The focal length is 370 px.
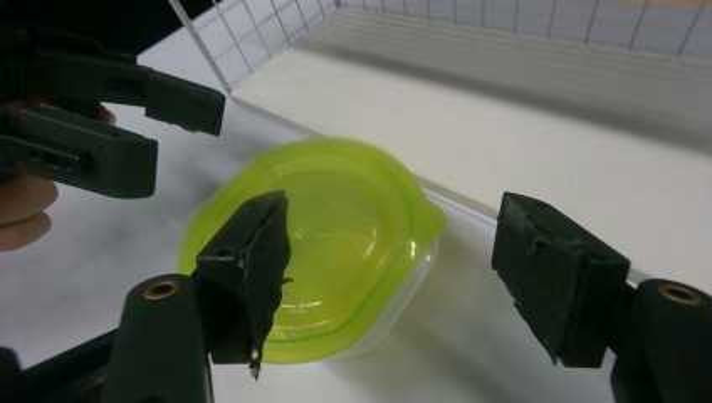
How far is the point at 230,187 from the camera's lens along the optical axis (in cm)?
17.6

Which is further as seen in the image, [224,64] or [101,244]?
[224,64]

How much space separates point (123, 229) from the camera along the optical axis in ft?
0.884

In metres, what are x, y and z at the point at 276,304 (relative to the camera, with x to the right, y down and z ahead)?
(-0.019, 0.025, 0.088)

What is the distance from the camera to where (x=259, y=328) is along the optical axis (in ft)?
0.251

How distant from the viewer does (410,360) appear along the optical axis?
0.168 metres

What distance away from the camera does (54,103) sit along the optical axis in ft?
0.582

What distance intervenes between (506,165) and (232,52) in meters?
0.325

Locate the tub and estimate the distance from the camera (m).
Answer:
[336,219], 0.155 m

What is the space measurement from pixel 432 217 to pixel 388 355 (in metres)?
0.076

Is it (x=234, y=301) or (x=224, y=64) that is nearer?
(x=234, y=301)

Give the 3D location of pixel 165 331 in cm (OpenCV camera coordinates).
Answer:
(-2.9, 2.0, 5.6)

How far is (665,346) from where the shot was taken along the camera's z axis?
0.177 feet

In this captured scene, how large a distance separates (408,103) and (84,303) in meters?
0.254

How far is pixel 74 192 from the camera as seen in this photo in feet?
1.027

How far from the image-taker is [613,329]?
0.070m

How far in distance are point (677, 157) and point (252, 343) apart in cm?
21.8

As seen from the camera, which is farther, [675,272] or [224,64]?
[224,64]
